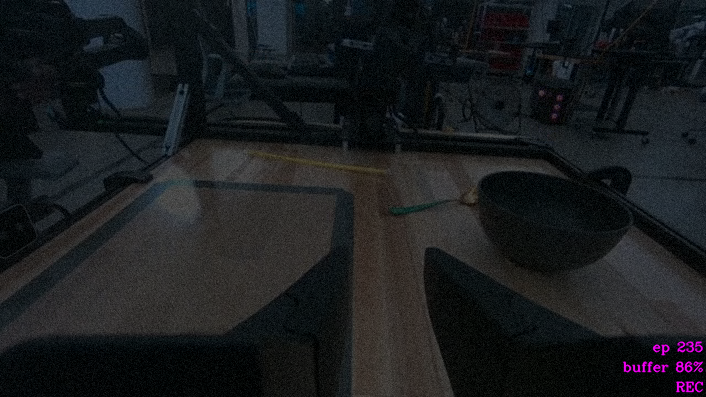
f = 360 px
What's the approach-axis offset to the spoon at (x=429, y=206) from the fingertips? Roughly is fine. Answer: 38 centimeters
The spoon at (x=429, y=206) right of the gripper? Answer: yes
